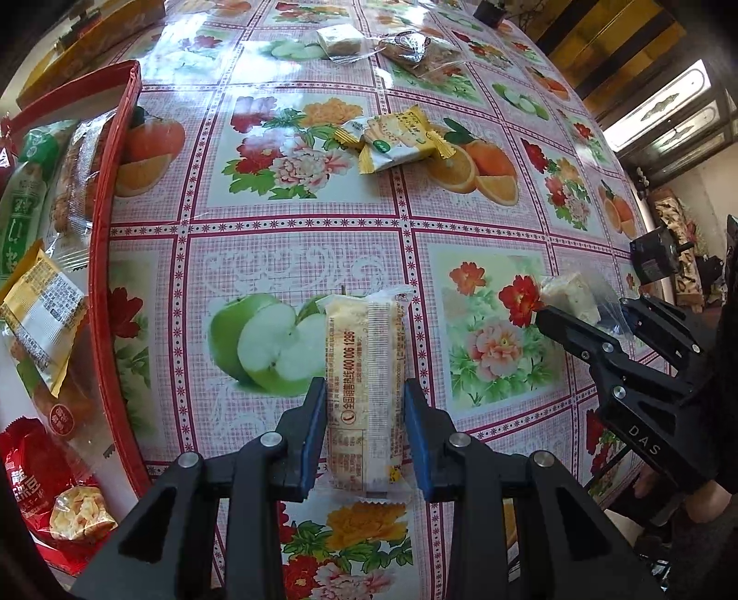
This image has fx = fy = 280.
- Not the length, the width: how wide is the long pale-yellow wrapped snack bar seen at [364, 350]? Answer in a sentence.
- The long pale-yellow wrapped snack bar seen at [364, 350] is roughly 0.029m across.
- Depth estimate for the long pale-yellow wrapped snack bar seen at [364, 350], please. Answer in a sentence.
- The long pale-yellow wrapped snack bar seen at [364, 350] has a depth from the camera of 0.109m.
